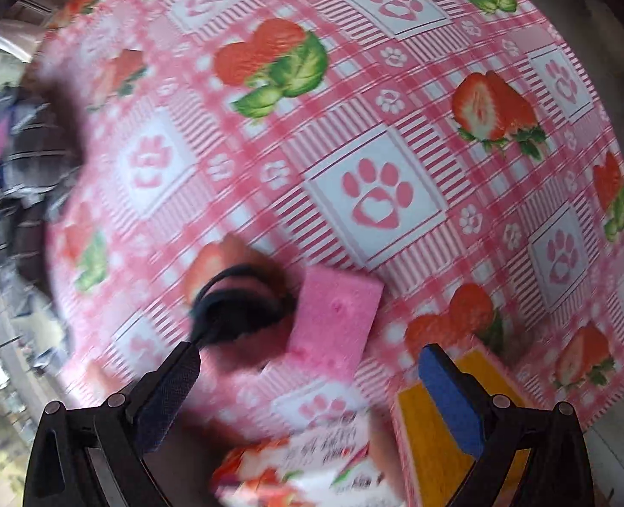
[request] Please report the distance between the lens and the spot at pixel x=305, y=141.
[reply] Roughly 0.135 m
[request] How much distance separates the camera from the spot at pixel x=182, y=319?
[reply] Roughly 0.166 m
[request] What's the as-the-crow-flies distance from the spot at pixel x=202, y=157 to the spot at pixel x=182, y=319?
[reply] Roughly 0.111 m
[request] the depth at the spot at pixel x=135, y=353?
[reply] Roughly 0.179 m
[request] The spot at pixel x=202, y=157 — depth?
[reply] Roughly 0.144 m
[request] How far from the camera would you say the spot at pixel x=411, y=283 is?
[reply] Roughly 0.141 m
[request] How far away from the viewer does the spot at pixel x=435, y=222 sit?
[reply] Roughly 0.134 m
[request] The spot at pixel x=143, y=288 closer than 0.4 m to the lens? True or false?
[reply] True
